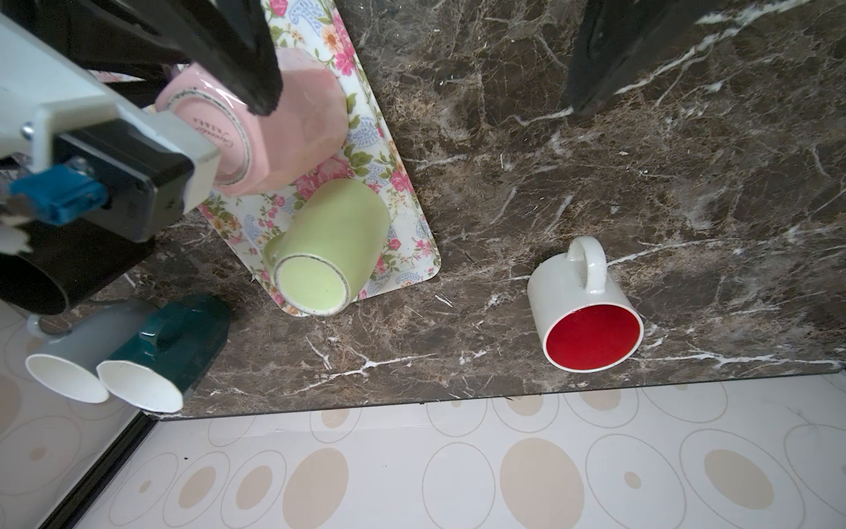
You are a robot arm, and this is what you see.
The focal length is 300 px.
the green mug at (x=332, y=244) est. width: 7 cm
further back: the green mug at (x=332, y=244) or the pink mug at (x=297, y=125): the green mug
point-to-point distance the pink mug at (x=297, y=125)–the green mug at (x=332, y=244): 8 cm
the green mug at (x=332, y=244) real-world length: 12 cm
